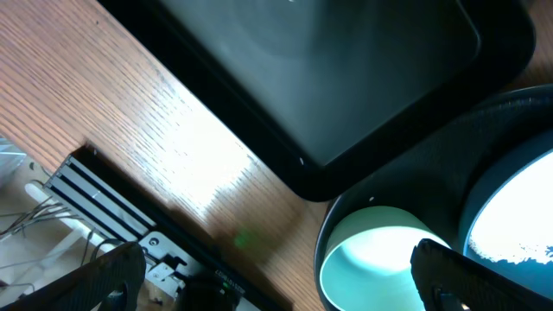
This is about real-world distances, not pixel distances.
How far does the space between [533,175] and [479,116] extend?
78 millimetres

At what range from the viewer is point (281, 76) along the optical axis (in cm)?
22.6

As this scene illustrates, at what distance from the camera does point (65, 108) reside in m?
0.254

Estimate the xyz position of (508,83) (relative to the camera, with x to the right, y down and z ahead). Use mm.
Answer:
(150, -47, 181)

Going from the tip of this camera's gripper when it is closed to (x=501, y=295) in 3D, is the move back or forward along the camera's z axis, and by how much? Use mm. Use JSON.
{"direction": "back", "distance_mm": 36}

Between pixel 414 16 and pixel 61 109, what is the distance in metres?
0.306

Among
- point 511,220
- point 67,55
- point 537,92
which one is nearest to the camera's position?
point 537,92

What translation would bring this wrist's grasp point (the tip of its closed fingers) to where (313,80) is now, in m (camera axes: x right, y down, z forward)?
(0.028, -0.094, 0.130)

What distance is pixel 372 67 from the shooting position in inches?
8.54

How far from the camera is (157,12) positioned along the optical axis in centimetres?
21.1

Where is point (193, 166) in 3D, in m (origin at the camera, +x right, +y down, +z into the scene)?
(-0.083, 0.010, 0.271)

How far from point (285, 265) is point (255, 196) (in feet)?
0.323

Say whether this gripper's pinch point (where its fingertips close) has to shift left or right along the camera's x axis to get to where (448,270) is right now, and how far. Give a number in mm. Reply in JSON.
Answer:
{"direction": "right", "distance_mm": 48}

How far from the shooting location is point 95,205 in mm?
274

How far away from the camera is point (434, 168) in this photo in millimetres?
246

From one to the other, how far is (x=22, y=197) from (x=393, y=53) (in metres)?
1.706

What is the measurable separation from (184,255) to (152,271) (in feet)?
0.121

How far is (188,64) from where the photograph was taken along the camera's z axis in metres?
0.217

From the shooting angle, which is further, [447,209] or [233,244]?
[233,244]

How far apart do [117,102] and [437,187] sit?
11.72 inches

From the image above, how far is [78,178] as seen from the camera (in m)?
0.263

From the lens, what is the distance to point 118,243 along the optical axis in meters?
0.291

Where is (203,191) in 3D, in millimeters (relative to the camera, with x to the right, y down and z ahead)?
(-76, 35, 283)

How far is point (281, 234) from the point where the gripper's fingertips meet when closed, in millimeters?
210

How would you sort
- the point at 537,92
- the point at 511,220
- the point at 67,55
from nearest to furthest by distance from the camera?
1. the point at 537,92
2. the point at 67,55
3. the point at 511,220

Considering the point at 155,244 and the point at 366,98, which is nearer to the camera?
the point at 366,98

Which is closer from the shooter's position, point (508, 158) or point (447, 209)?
point (508, 158)
